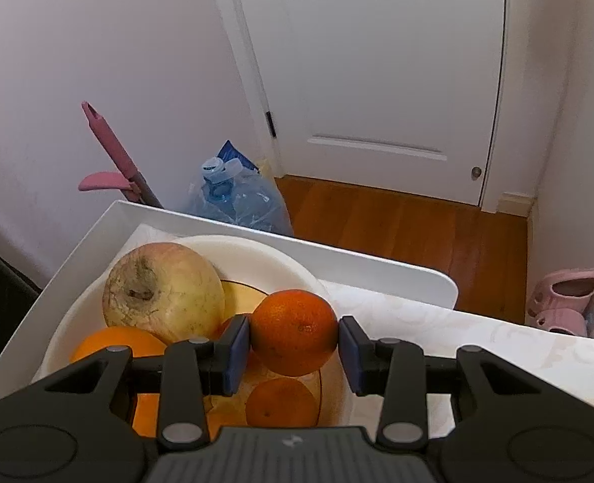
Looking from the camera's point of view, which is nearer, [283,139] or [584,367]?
[584,367]

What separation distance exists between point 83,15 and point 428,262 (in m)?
1.161

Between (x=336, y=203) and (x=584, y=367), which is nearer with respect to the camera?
(x=584, y=367)

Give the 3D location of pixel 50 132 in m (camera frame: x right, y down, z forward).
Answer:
(-0.504, -0.221, 0.623)

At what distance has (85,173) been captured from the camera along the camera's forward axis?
73.7 cm

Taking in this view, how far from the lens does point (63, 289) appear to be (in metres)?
0.253

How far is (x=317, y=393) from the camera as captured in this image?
18.5 centimetres

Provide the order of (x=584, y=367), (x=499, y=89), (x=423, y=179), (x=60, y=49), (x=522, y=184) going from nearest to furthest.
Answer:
1. (x=584, y=367)
2. (x=60, y=49)
3. (x=499, y=89)
4. (x=522, y=184)
5. (x=423, y=179)

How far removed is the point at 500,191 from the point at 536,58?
499mm

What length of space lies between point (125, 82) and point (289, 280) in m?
0.792

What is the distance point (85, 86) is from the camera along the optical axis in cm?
67.5

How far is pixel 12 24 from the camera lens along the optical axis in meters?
0.461

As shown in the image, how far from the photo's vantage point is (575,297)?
1.603 ft

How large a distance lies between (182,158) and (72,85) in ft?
1.402

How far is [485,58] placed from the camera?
0.821 metres

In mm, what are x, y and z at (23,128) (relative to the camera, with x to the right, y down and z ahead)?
(-530, -217, 563)

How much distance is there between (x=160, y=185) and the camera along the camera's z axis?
97.4cm

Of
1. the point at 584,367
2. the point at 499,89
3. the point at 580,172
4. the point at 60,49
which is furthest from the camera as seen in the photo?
the point at 499,89

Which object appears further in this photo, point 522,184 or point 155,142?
point 522,184

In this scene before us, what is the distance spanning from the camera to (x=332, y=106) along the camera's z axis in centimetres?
116.2

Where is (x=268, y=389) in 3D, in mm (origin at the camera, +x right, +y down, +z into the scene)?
(-14, 73, 176)

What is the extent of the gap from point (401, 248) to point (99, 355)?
1.170 m

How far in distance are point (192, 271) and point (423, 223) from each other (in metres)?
1.144
